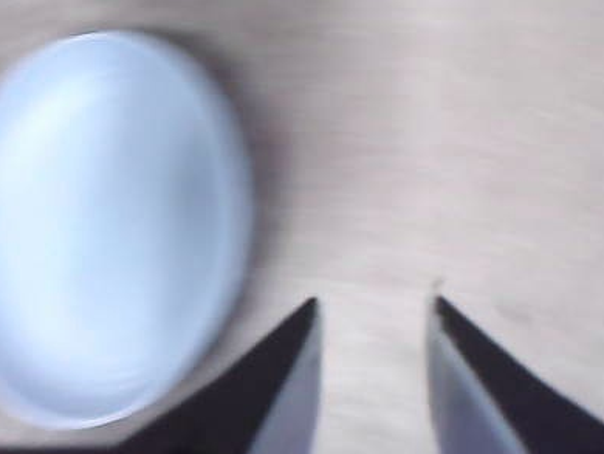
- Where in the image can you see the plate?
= (x=96, y=220)
